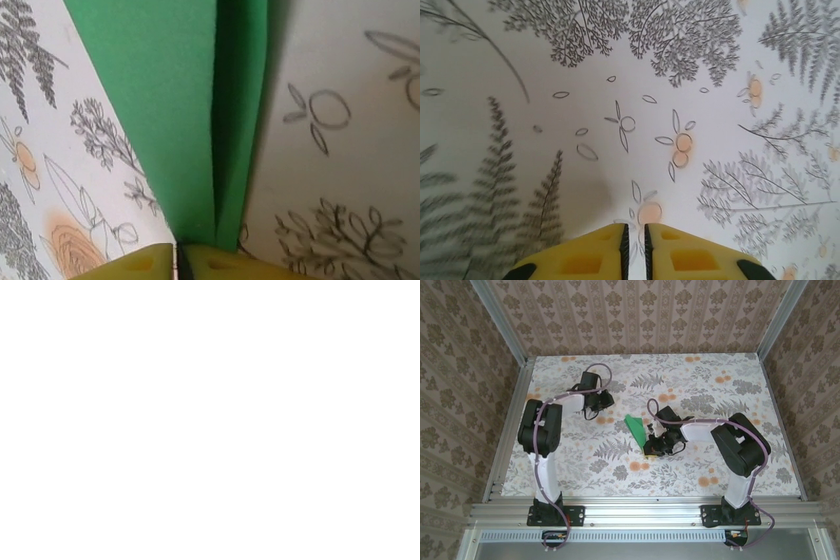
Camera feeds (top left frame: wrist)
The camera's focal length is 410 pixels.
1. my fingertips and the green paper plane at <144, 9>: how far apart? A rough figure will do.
2in.
